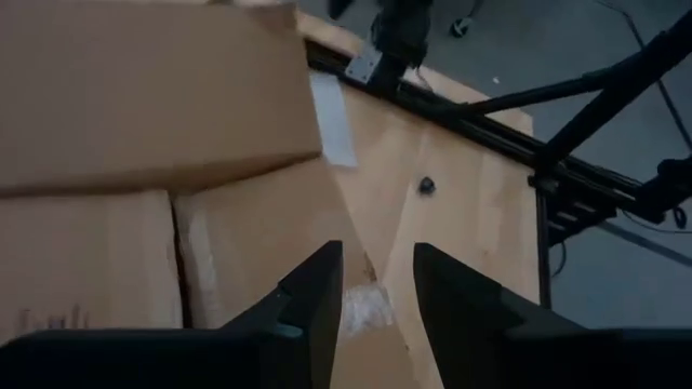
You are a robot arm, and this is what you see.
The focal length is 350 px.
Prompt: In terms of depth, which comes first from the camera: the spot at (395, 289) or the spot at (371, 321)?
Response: the spot at (371, 321)

